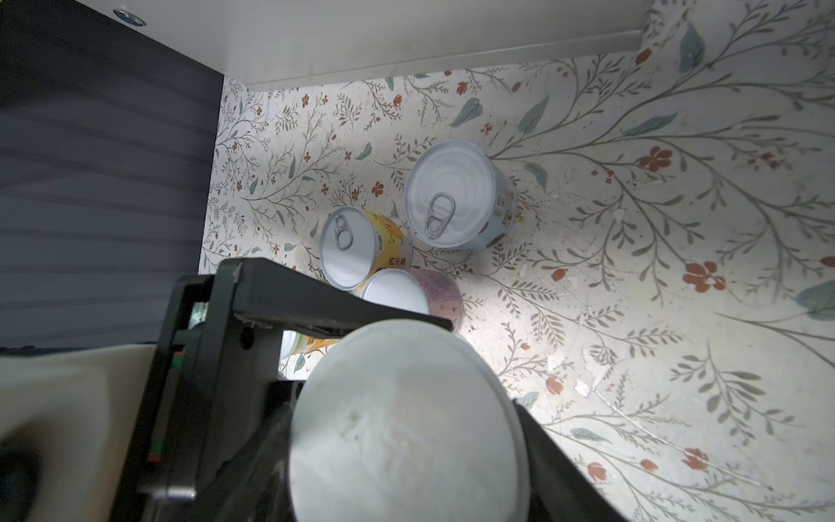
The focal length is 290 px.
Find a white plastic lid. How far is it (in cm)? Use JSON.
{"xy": [407, 441], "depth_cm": 7.6}
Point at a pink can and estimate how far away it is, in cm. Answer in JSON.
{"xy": [422, 290], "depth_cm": 22.7}
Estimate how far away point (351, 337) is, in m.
0.089
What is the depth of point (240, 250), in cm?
51.7
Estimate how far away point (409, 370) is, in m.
0.081
